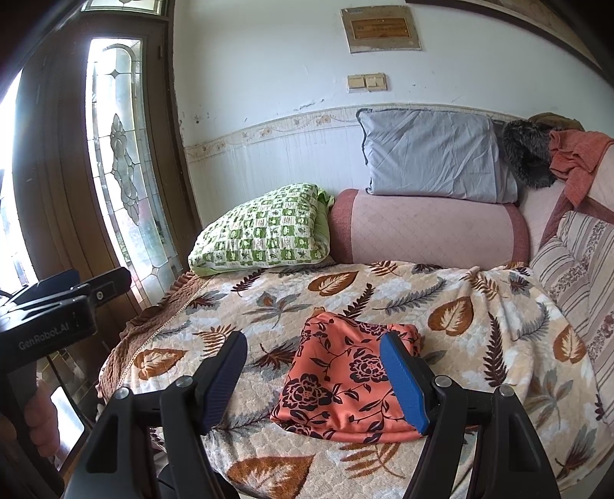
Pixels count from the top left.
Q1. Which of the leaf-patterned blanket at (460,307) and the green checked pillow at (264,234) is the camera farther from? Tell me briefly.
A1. Farther: the green checked pillow

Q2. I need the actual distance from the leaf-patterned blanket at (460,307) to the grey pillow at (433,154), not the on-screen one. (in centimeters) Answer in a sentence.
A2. That's roughly 57.9 cm.

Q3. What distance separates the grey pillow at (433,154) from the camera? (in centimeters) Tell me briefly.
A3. Approximately 72.7 cm.

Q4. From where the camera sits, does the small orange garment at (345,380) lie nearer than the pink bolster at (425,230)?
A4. Yep

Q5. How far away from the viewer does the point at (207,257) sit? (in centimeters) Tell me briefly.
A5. About 78.0 cm from the camera.

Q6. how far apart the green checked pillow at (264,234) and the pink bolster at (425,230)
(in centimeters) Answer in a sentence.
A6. I'd say 54.8 cm.

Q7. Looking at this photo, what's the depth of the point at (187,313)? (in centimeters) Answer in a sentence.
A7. Its depth is about 64.7 cm.

